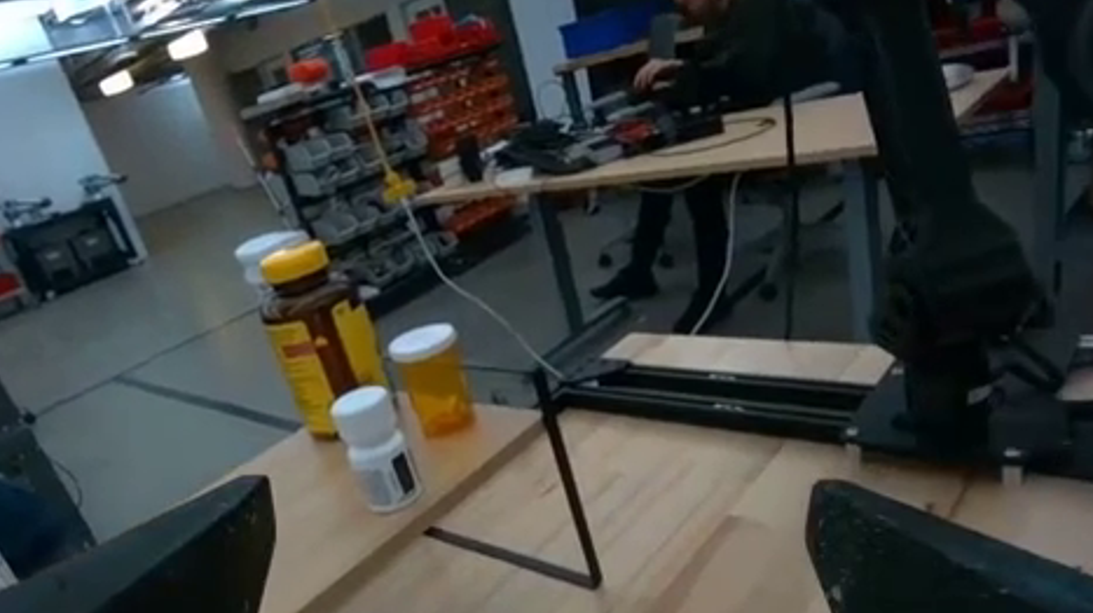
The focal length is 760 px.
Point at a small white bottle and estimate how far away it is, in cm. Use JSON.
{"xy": [366, 417], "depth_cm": 42.1}
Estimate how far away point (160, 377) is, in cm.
441.8
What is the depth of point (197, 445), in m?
3.345
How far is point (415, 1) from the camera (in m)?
5.288
